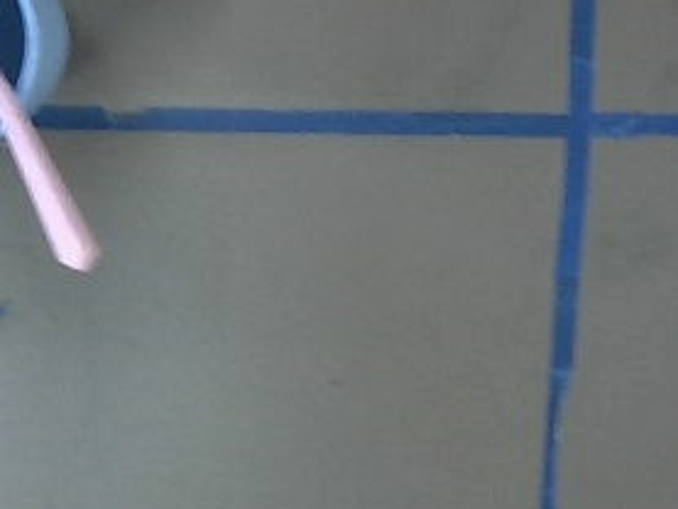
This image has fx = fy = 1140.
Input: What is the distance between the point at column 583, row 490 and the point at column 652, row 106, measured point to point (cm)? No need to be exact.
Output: 16 centimeters
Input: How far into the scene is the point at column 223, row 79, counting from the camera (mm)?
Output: 455 millimeters
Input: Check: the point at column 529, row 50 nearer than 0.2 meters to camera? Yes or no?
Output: no
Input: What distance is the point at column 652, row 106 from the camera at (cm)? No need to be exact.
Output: 46 centimeters
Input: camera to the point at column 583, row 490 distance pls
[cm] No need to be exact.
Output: 49 centimeters
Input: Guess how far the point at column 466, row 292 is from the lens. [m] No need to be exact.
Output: 0.47 meters
